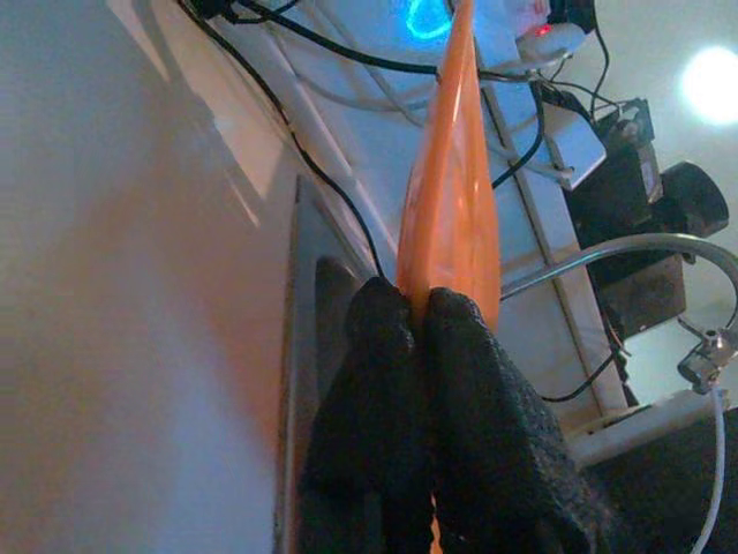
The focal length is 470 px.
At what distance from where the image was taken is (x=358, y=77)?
448 mm

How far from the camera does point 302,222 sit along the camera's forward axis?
359 mm

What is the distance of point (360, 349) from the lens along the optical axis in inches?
2.90

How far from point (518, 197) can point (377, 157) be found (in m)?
0.178

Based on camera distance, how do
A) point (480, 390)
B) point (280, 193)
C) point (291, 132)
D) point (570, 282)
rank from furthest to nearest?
point (570, 282), point (291, 132), point (280, 193), point (480, 390)

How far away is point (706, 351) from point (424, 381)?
442 millimetres

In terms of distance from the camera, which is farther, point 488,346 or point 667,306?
point 667,306

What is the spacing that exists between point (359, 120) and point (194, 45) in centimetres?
19.1

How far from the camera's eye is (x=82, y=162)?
0.169 metres

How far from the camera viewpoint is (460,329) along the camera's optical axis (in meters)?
0.075

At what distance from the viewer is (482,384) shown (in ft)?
0.214

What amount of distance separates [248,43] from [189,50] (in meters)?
0.104

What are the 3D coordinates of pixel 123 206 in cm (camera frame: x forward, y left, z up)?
(18.1, 9.8, 3.1)

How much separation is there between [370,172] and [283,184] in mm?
160

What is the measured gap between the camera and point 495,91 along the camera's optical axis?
18.50 inches

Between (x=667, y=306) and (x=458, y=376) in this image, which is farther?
(x=667, y=306)

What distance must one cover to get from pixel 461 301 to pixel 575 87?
1.965 feet

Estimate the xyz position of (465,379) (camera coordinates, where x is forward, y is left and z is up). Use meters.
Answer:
(0.067, -0.013, -0.014)

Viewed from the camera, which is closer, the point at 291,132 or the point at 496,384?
the point at 496,384

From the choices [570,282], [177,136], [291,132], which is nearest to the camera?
[177,136]

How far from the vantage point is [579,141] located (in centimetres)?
48.5

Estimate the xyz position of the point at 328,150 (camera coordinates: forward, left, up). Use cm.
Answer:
(47.9, 4.6, 13.9)

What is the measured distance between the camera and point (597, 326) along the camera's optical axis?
65.3cm
